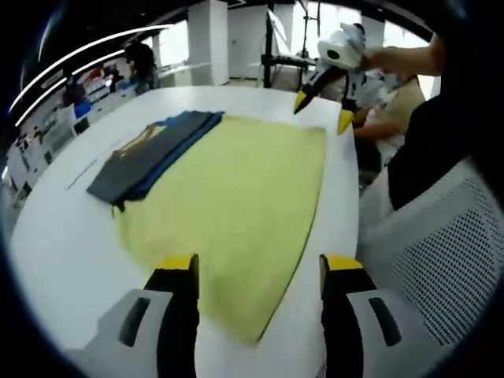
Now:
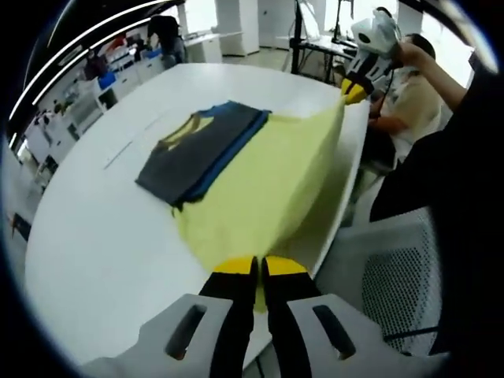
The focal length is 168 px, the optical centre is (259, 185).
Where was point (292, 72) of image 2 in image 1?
[263, 87]
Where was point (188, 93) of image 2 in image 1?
[156, 111]
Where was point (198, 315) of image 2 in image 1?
on the gripper
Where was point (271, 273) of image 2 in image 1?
on the gripper
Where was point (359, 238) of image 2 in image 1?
[389, 234]
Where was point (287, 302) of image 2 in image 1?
on the gripper
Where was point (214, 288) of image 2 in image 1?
on the gripper
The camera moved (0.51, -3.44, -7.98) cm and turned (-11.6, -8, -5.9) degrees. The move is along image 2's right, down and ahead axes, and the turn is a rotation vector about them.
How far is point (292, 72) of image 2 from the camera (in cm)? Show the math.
Match in image 1: (263, 87)
Lens distortion: too large to triangulate
Depth ≈ 73.1 cm
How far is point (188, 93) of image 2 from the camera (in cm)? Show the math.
Match in image 1: (156, 111)
Lens distortion: too large to triangulate
Depth ≈ 51.8 cm
